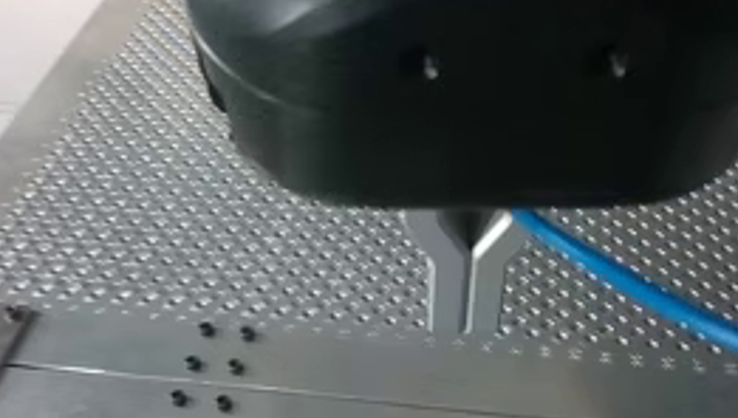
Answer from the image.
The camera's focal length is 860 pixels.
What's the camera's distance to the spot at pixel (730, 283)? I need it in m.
0.610 meters

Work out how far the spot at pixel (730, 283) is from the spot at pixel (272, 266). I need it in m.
0.336 meters

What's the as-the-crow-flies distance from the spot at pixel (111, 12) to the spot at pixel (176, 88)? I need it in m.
0.180 meters

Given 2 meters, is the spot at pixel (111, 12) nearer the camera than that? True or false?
True

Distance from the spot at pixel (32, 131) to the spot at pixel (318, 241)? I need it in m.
0.311 meters

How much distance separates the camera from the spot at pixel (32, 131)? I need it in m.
0.802 meters

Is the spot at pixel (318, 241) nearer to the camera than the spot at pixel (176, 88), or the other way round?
The spot at pixel (318, 241)

